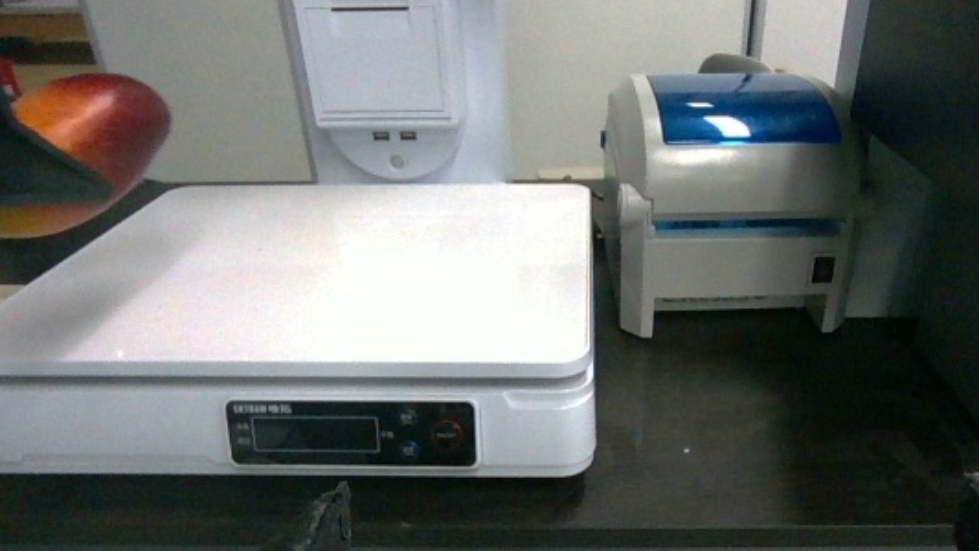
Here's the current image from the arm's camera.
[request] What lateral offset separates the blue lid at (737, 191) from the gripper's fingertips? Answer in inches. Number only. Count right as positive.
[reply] 3.7
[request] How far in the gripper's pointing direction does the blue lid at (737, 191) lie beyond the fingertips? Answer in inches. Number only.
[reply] 16.5
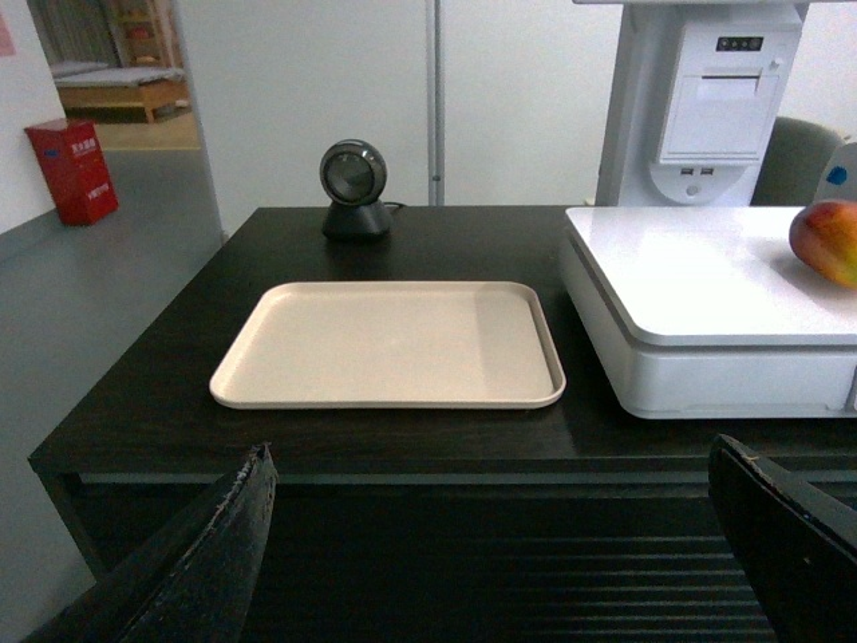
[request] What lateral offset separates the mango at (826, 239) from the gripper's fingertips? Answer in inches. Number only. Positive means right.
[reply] 11.6
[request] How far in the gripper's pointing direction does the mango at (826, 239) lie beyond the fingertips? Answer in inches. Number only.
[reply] 12.6
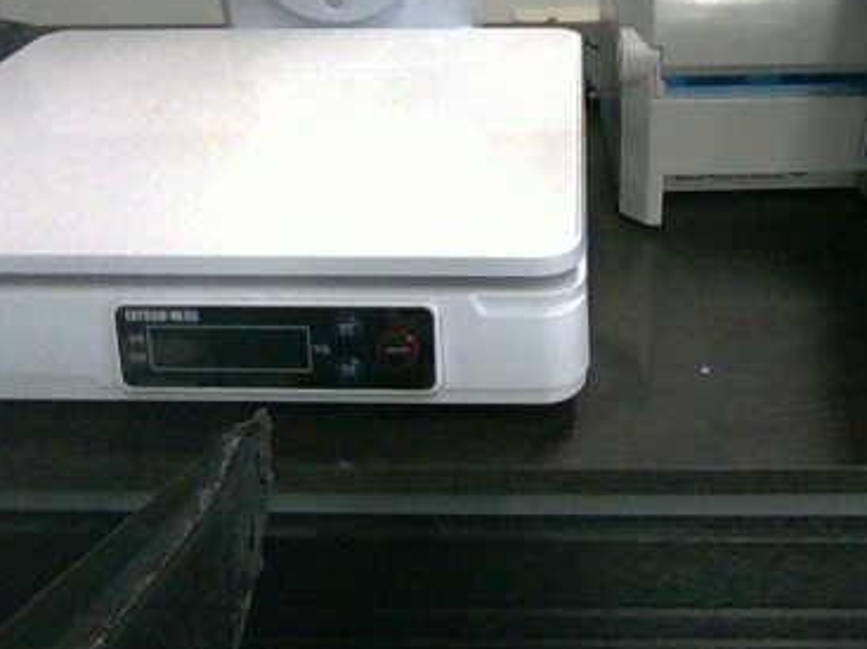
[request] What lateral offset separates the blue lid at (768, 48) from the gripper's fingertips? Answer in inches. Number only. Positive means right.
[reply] 3.7
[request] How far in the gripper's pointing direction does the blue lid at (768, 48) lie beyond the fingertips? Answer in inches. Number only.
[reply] 16.5
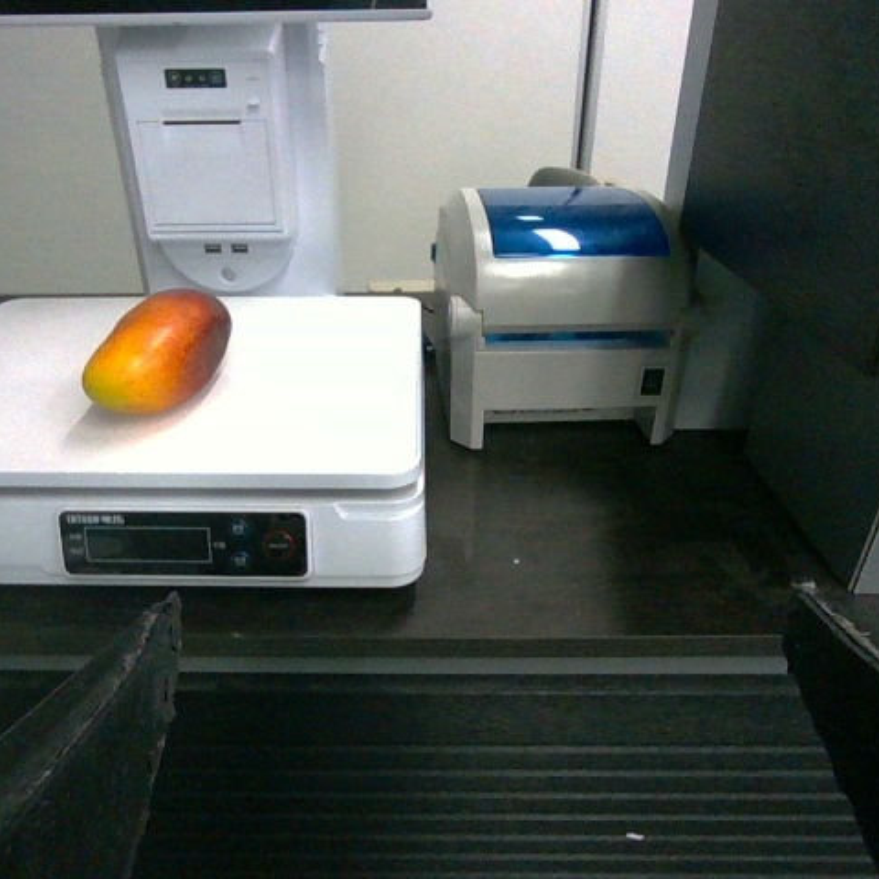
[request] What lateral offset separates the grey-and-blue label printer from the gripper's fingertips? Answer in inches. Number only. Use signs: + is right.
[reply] 3.6
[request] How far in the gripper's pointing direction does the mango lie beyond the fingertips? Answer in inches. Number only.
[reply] 12.0
